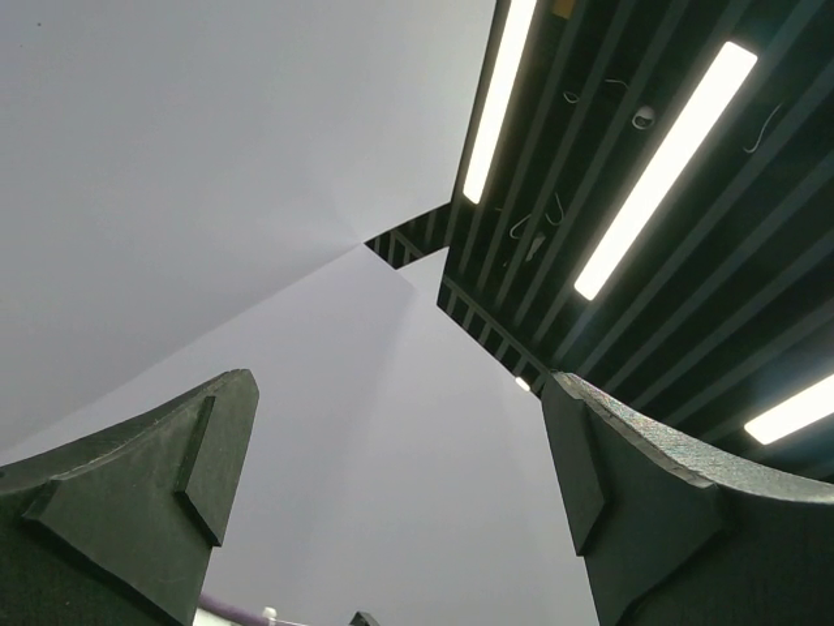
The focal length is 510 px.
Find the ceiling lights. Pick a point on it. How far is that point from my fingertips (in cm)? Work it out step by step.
Where the fingertips would meet: at (398, 384), depth: about 14.9 cm
Ceiling lights: at (665, 170), depth: about 203.9 cm
Forward = object depth - fingertip depth = 203.9 - 14.9 = 189.0 cm
Right of the fingertips: about 98.7 cm
Down from the fingertips: about -61.8 cm
Distance = sqrt(forward^2 + right^2 + down^2) = sqrt(189.0^2 + 98.7^2 + (-61.8)^2) = 222.0 cm
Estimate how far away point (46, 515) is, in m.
0.068
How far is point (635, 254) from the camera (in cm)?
246.9
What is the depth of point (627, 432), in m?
0.096
